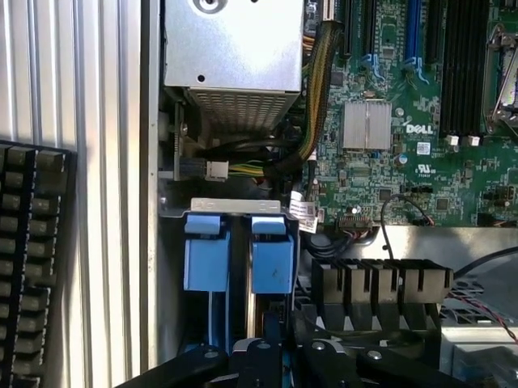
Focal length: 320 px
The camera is 12.2 inches above the table.
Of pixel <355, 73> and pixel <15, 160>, pixel <355, 73> is lower.
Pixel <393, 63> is 0.7 inches above the table.
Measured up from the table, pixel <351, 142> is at 1.0 inches.
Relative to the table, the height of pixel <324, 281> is 3.6 inches.
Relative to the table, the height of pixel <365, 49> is 0.7 inches.
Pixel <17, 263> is 1.5 inches above the table.
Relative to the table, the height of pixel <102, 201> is 0.0 inches.
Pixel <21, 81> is 0.0 inches above the table.
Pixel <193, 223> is 6.3 inches above the table.
